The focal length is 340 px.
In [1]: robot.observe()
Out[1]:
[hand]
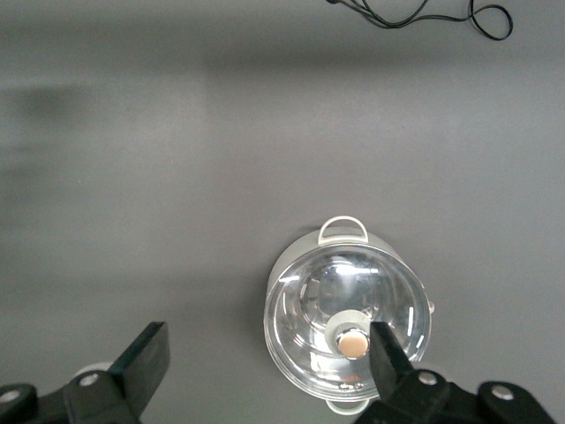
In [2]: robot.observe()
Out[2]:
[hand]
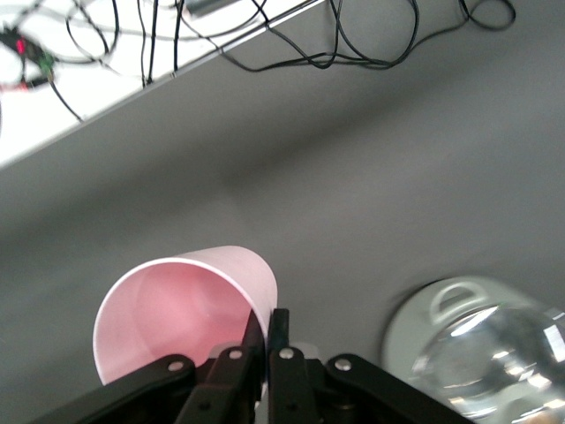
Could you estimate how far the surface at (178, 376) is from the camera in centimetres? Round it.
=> 11 cm
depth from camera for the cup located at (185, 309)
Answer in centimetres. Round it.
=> 19 cm
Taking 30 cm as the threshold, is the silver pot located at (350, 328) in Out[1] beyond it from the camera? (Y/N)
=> Y
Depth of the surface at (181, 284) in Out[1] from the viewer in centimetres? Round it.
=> 63 cm
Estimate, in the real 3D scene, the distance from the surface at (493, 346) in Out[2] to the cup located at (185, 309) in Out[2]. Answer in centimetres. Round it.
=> 53 cm
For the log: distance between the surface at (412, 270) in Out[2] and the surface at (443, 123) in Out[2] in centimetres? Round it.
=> 24 cm
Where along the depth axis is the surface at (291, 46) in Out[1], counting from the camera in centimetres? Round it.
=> 57 cm
